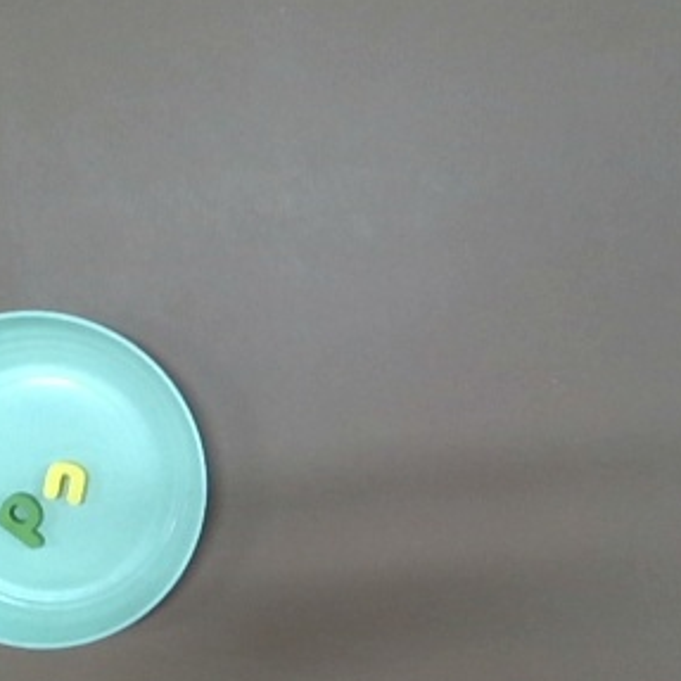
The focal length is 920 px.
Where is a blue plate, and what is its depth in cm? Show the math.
Pixel: (34, 452)
Edge pixels: (36, 312), (36, 646)
Apparent span = 646 − 312 = 334 px
True span ≈ 19.9 cm
Depth = focal length × true span / apparent span = 920 × 19.9 / 334 = 54.8 cm
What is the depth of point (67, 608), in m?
0.558
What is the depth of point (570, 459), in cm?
54.2
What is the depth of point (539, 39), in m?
0.511
